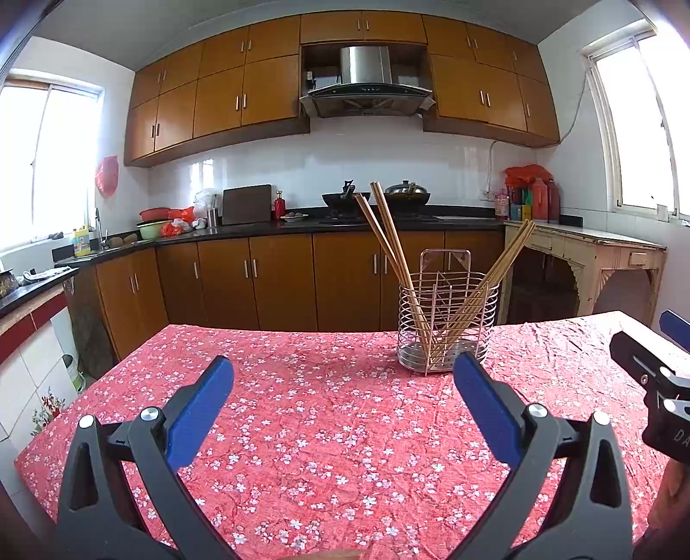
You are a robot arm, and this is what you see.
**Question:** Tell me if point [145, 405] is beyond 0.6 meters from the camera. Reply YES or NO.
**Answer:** NO

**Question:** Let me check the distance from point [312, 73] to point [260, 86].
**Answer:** roughly 0.48 meters

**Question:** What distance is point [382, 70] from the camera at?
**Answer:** Maybe 1.39 meters.

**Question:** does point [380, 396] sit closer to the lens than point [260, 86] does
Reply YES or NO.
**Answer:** YES

